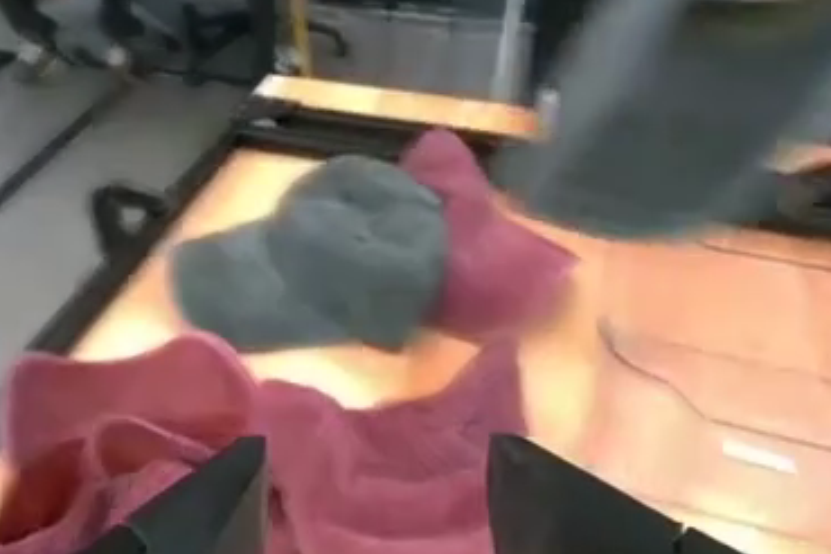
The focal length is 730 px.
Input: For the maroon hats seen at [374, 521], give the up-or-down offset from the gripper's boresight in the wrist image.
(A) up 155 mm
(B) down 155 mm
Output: B
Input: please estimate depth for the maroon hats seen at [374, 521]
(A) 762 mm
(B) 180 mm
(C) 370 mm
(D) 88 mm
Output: C
